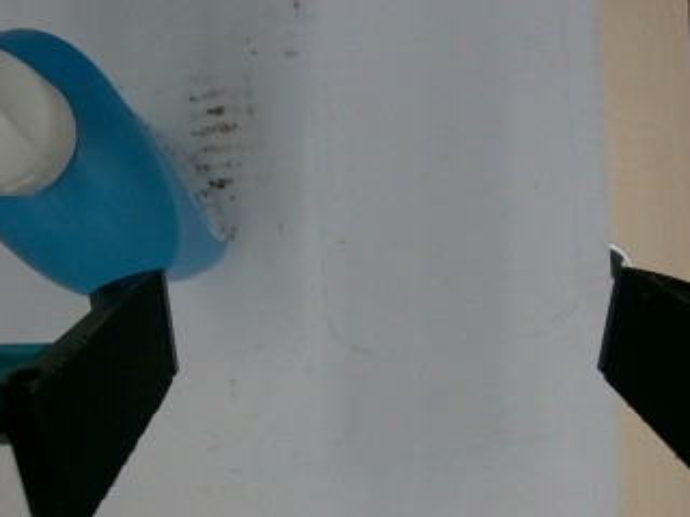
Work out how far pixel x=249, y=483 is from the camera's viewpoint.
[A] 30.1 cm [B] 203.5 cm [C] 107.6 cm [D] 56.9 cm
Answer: A
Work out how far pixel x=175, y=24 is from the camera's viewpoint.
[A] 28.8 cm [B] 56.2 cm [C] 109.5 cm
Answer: A
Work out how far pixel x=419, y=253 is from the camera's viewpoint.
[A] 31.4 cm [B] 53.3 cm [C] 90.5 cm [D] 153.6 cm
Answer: A
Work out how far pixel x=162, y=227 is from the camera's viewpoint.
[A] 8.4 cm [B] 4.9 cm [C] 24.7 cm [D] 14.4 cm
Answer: D
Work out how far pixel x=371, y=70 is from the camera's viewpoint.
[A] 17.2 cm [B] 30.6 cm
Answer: B
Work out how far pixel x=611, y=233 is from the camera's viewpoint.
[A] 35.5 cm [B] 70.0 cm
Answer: A
